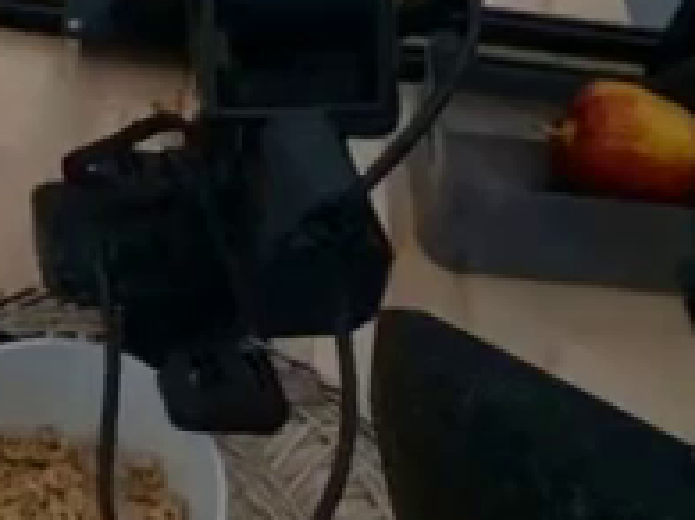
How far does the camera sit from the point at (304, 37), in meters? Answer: 0.472 m
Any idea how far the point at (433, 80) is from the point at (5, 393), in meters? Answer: 0.378 m
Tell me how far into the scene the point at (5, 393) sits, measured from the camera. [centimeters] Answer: 54.1 cm
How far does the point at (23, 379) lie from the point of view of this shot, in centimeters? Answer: 54.2 cm
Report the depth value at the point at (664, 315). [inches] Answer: 29.7 in
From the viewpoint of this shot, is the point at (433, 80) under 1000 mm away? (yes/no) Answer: yes
